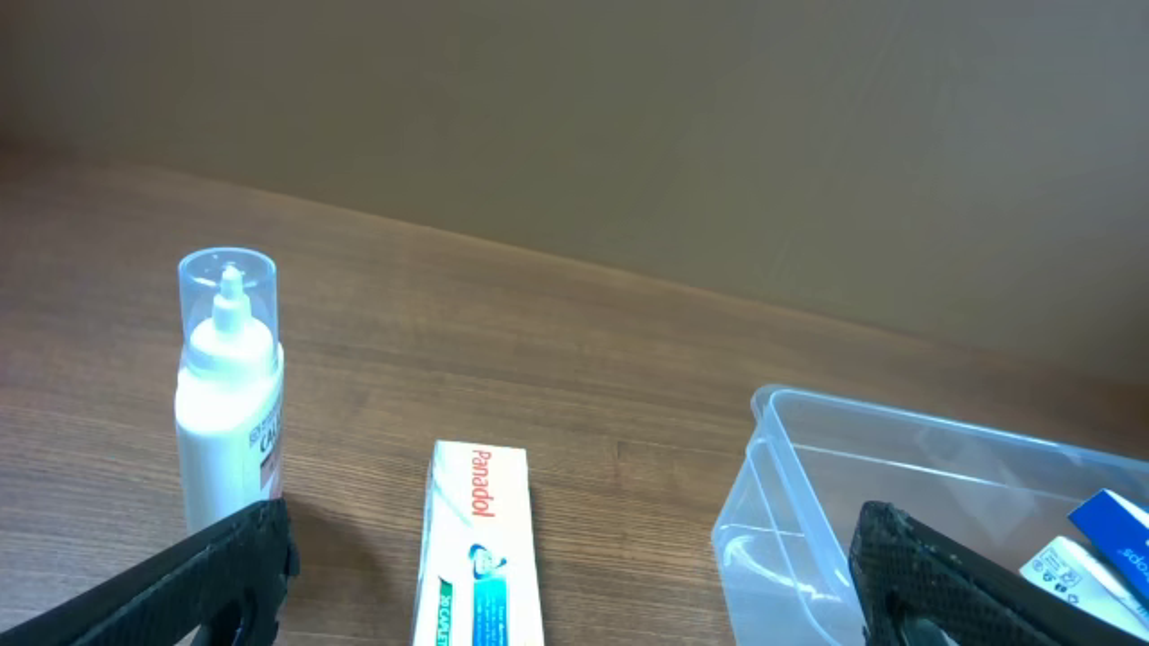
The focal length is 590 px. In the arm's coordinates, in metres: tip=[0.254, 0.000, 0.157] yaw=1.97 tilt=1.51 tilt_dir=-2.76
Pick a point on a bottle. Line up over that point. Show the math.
Bottle: at (228, 383)
Spot straight below the gripper: below the image
Error right in the image ≈ -0.104 m
Error up in the image ≈ 0.096 m
Image right, in the arm's axes = (cos(yaw), sin(yaw)) = (cos(1.97), sin(1.97)) = (-0.389, 0.921)
Image up, in the arm's axes = (-sin(yaw), cos(yaw)) = (-0.921, -0.389)
Move = error right × image right + error up × image up = -0.104 × (-0.389, 0.921) + 0.096 × (-0.921, -0.389) = (-0.048, -0.133) m
New position = tip + move = (0.254, 0.000) + (-0.048, -0.133) = (0.206, -0.133) m
Distance to move = √((-0.048)² + (-0.133)²) = 0.141 m
Already lined up (within 0.02 m)? 0.141 ≥ 0.02, so no
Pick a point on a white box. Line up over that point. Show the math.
White box: at (476, 598)
Spot straight below the gripper: below the image
Error right in the image ≈ -0.004 m
Error up in the image ≈ 0.084 m
Image right, in the arm's axes = (cos(yaw), sin(yaw)) = (cos(1.97), sin(1.97)) = (-0.389, 0.921)
Image up, in the arm's axes = (-sin(yaw), cos(yaw)) = (-0.921, -0.389)
Move = error right × image right + error up × image up = -0.004 × (-0.389, 0.921) + 0.084 × (-0.921, -0.389) = (-0.076, -0.036) m
New position = tip + move = (0.254, 0.000) + (-0.076, -0.036) = (0.178, -0.036) m
Distance to move = √((-0.076)² + (-0.036)²) = 0.084 m
Already lined up (within 0.02 m)? 0.084 ≥ 0.02, so no
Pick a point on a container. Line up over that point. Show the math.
Container: at (988, 483)
Spot straight below the gripper: below the image
Error right in the image ≈ 0.269 m
Error up in the image ≈ 0.175 m
Image right, in the arm's axes = (cos(yaw), sin(yaw)) = (cos(1.97), sin(1.97)) = (-0.389, 0.921)
Image up, in the arm's axes = (-sin(yaw), cos(yaw)) = (-0.921, -0.389)
Move = error right × image right + error up × image up = 0.269 × (-0.389, 0.921) + 0.175 × (-0.921, -0.389) = (-0.266, 0.180) m
New position = tip + move = (0.254, 0.000) + (-0.266, 0.180) = (-0.012, 0.180) m
Distance to move = √((-0.266)² + 0.180²) = 0.321 m
Already lined up (within 0.02 m)? 0.321 ≥ 0.02, so no
